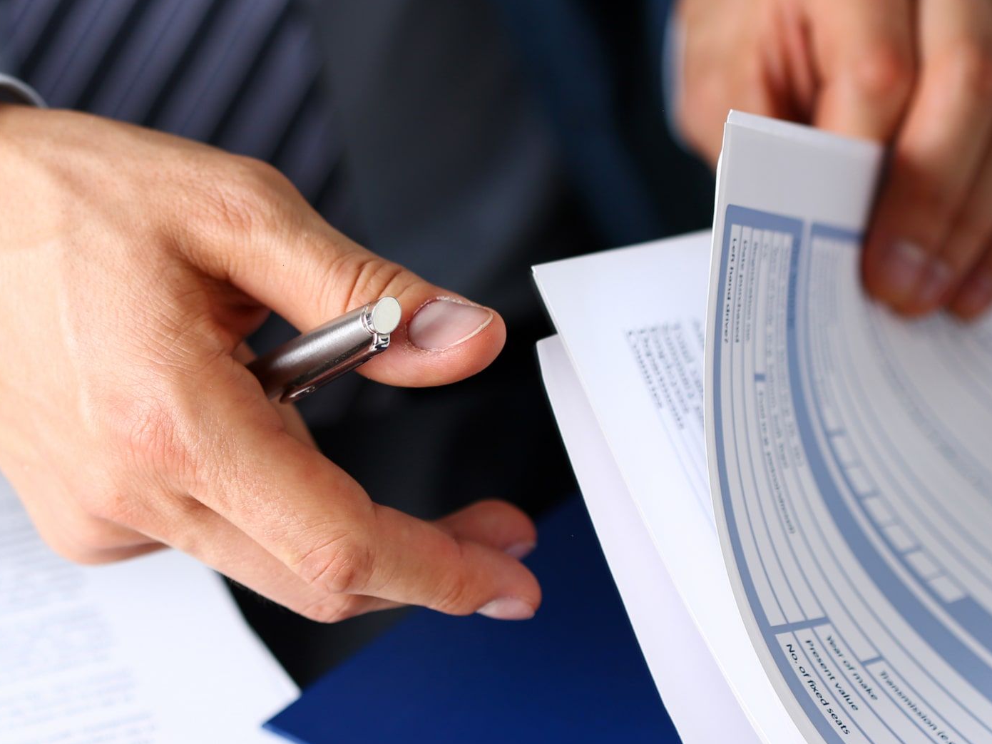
Please work out how wide the pen clip at (334, 369) is. Give it in centimetres. Tell me briefly.

I'd say 0.4 cm.

What depth would a depth sensor at the camera report for the pen clip at (334, 369)? Give it in centimetres. Tell me briefly.

Looks like 38.3 cm.

Guess how far the silver pen at (327, 351) is from the lens. Give it in centimetres. Tell me briefly.

Close to 38.1 cm.

